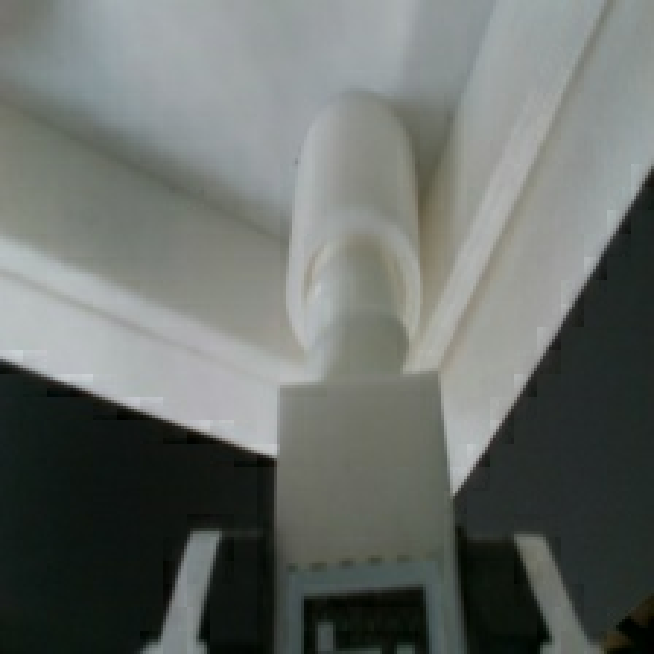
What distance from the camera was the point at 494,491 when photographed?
0.20 m

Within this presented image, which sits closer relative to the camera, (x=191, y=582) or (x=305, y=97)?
(x=191, y=582)

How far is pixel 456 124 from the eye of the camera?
0.12 m

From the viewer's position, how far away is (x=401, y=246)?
9.4cm

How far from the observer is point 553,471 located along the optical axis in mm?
191

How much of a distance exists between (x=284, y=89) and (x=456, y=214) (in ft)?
0.16

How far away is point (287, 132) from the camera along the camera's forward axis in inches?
4.96

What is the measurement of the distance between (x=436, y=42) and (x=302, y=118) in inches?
1.42

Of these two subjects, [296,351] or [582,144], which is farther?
[296,351]

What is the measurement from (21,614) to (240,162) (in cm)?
24.4

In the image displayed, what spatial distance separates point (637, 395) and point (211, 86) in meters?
0.16

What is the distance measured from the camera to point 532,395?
172 mm

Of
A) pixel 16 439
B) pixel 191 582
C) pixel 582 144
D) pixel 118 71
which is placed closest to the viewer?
pixel 191 582

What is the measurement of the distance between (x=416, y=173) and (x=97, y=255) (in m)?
0.08

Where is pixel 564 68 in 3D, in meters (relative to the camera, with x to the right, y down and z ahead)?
(0.044, -0.027, 0.088)

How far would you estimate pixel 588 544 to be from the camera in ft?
0.70

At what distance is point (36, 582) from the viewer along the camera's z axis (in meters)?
0.25

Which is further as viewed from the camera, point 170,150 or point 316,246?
point 170,150

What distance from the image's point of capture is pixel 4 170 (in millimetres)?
117

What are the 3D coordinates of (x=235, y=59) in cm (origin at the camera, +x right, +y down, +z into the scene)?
(-2.5, -3.8, 11.8)

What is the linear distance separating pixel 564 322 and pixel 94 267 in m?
0.14

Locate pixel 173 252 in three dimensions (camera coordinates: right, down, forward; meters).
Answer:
(-0.042, -0.010, 0.124)

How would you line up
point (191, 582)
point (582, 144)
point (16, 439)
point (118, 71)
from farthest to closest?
point (16, 439), point (118, 71), point (582, 144), point (191, 582)
